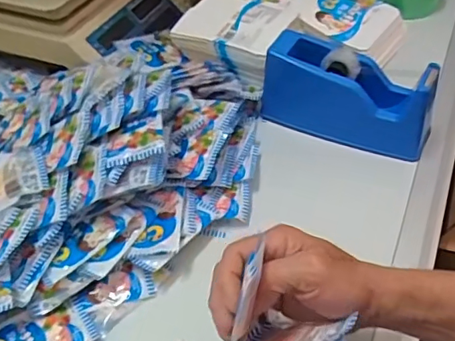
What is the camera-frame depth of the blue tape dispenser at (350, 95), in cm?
60.1
